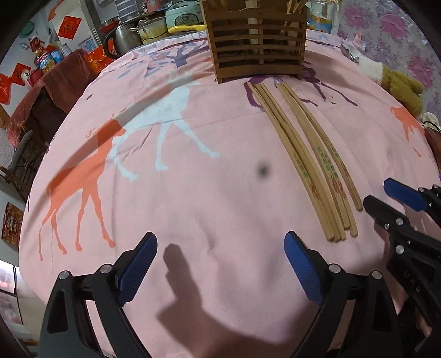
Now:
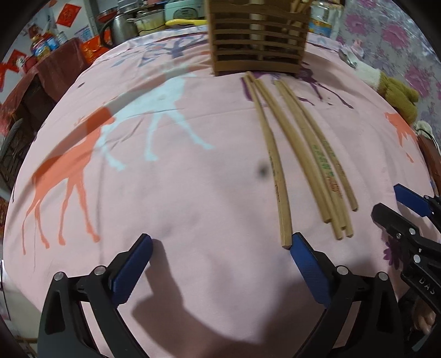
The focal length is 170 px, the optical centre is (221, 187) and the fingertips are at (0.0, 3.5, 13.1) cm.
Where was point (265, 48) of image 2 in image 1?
[265, 51]
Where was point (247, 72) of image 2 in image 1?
[250, 77]
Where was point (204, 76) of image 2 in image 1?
[208, 84]
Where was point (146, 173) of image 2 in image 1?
[157, 182]
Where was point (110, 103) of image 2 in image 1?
[119, 115]
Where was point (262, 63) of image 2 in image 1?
[263, 67]
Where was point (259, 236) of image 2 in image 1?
[263, 238]
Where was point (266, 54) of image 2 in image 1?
[267, 57]
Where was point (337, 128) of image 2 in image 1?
[341, 128]
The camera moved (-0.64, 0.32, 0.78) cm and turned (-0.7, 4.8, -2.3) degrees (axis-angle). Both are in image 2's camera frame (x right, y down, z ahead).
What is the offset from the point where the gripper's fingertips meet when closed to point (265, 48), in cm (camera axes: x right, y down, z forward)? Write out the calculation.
Match in image 1: (265, 51)
Lens distortion: too large to triangulate
Depth ≈ 17.6 cm
Right of the camera ≈ 6.4 cm
Down from the camera ≈ -20.0 cm
From the fingertips = (right, down, depth) − fingertips = (6.4, -20.0, 17.6) − (0.0, 3.5, 13.1) = (6.4, -23.5, 4.5) cm
Between the fingers? no
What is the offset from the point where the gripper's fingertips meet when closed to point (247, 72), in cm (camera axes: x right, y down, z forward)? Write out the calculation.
Match in image 1: (250, 77)
Lens distortion: too large to triangulate
Depth ≈ 20.4 cm
Right of the camera ≈ 3.9 cm
Down from the camera ≈ -16.7 cm
From the fingertips = (right, down, depth) − fingertips = (3.9, -16.7, 20.4) − (0.0, 3.5, 13.1) = (3.9, -20.2, 7.3) cm
Between the fingers? no
